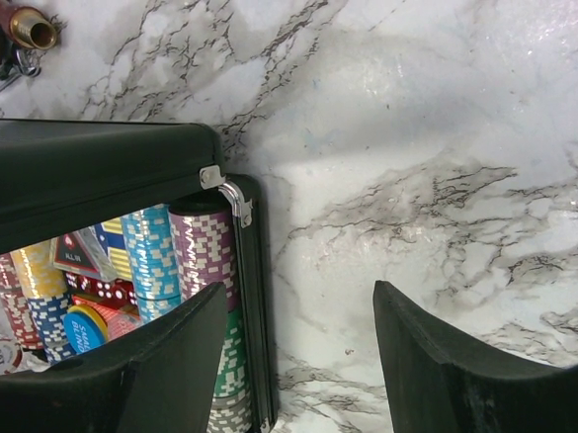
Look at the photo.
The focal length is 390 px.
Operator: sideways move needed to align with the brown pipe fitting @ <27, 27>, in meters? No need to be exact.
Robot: Around 0.18 meters to the left.
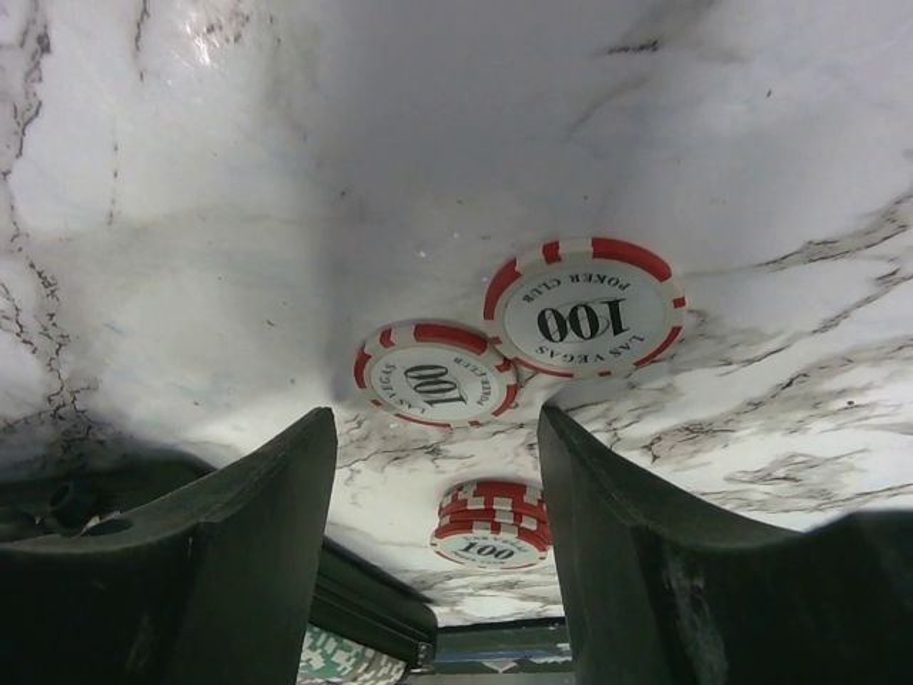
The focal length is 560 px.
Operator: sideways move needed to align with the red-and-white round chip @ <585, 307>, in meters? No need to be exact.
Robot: Around 0.03 meters to the right.
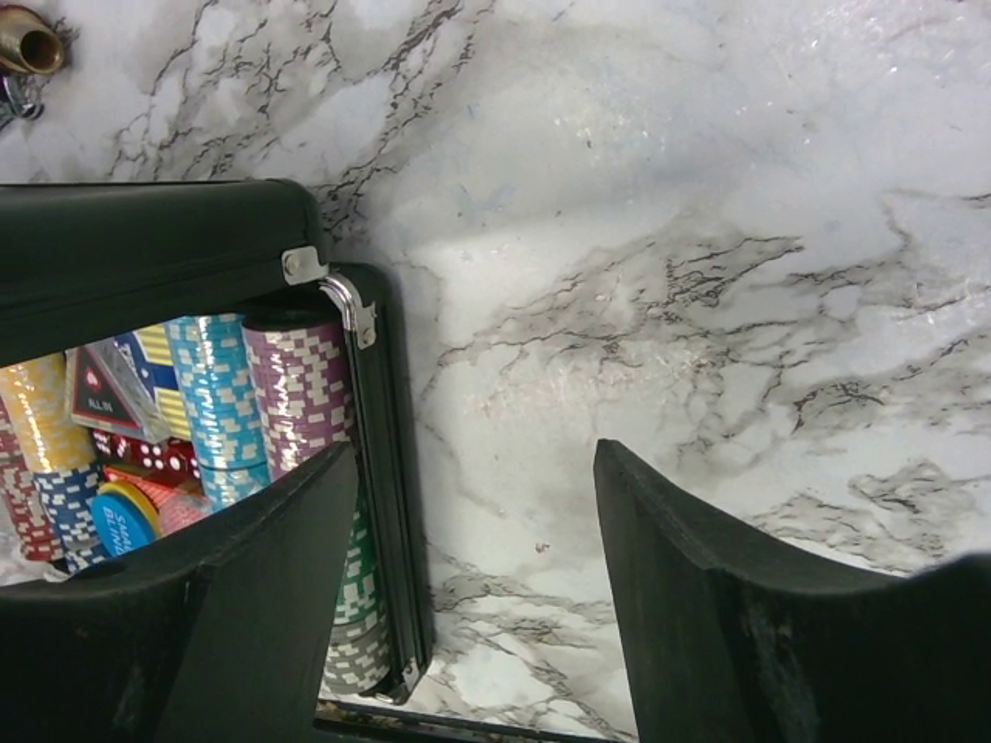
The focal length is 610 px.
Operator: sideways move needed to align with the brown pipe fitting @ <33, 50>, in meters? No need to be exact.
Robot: Around 0.19 meters to the left.
